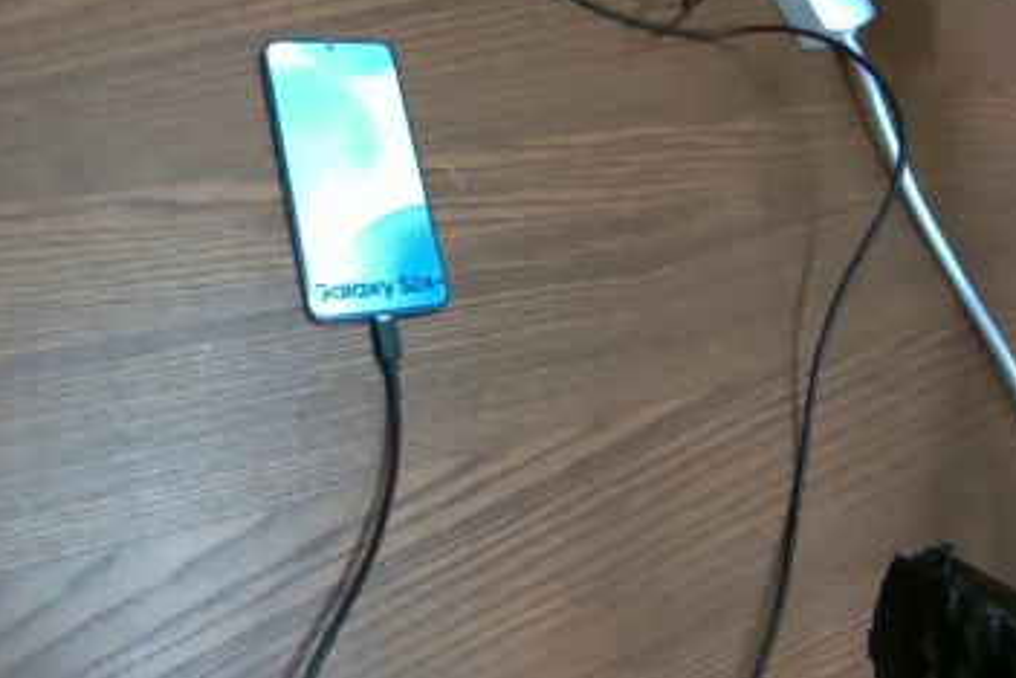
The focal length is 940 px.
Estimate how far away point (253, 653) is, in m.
0.396
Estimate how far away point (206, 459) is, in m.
0.420
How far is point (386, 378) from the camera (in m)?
0.461
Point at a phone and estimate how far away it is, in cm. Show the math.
Location: (369, 253)
Opposite edges: (284, 189), (418, 164)
Apparent size = sqrt((418 - 284)^2 + (189 - 164)^2) = 136 px
Physical size: about 7.5 cm
Depth = focal length * physical size / apparent size = 940 * 7.5 / 136 = 51.8 cm
